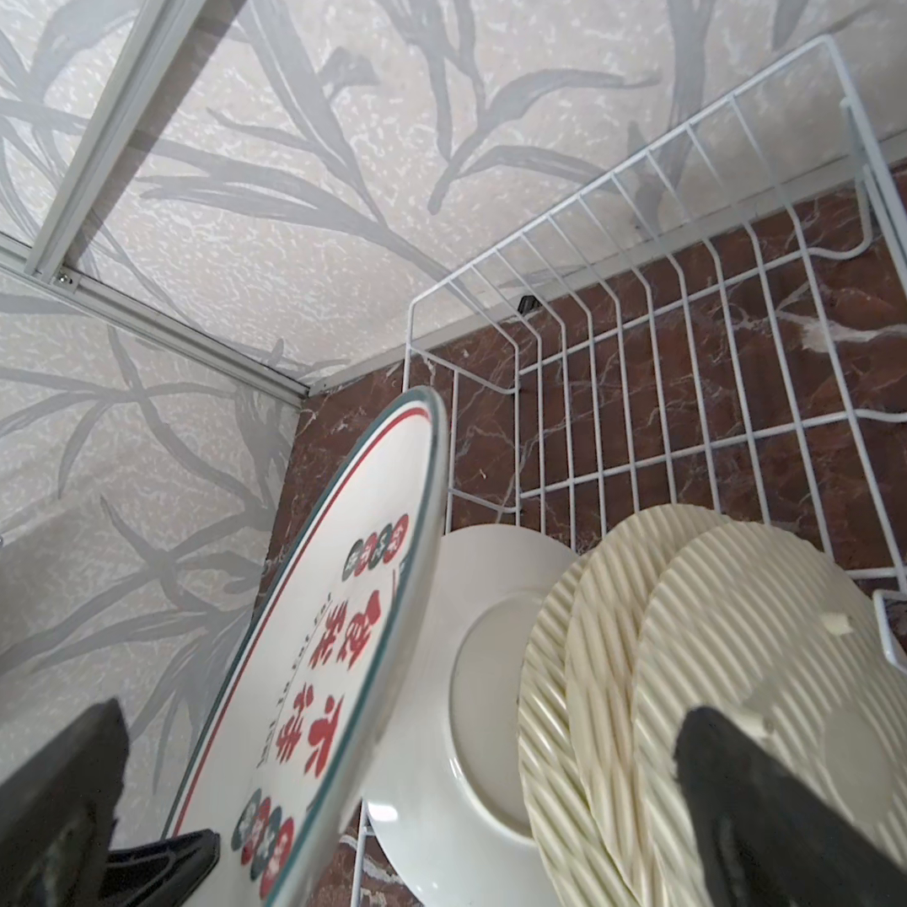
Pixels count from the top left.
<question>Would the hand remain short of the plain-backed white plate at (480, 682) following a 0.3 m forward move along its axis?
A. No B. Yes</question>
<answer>A</answer>
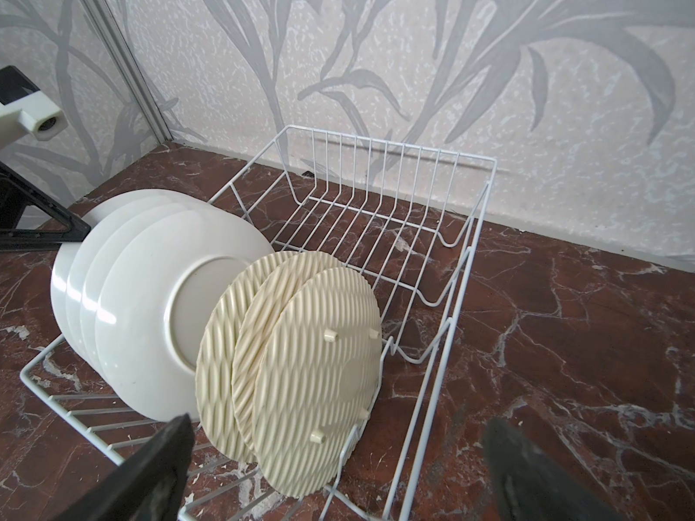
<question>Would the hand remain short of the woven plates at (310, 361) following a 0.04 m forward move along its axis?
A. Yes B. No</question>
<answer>A</answer>
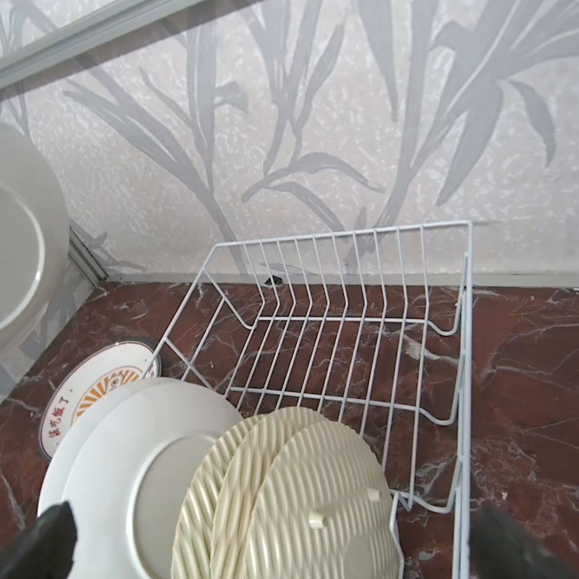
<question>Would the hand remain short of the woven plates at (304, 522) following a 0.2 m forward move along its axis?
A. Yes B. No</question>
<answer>B</answer>
